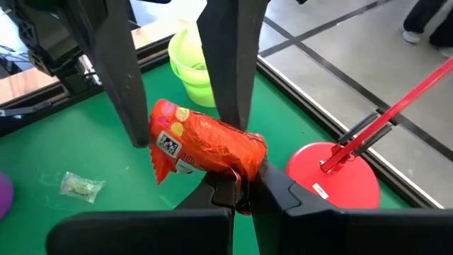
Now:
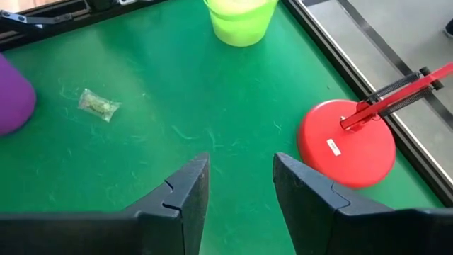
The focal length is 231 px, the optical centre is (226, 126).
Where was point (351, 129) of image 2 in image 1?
[333, 171]
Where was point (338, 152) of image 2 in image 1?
[326, 195]
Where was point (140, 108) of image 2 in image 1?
[125, 182]
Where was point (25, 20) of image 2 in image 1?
[3, 114]
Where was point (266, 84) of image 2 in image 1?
hidden
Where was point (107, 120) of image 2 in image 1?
[92, 201]
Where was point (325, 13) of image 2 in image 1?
[285, 59]
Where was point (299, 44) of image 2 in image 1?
[268, 97]
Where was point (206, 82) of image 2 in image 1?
hidden
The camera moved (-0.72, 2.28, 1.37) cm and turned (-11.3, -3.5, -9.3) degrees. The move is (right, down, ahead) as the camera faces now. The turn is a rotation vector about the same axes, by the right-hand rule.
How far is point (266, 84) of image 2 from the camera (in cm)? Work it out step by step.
In image 1: hidden, so can't triangulate
Estimated depth ≈ 42.6 cm
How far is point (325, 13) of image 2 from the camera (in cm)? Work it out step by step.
In image 1: (285, 59)
Lens distortion: small
Without the rotation = (285, 59) rotated by (11.3, 3.5, 9.3) degrees = (321, 17)
Shift in x = 321 - 325 = -4 px, too small to triangulate
Estimated depth ≈ 165.2 cm
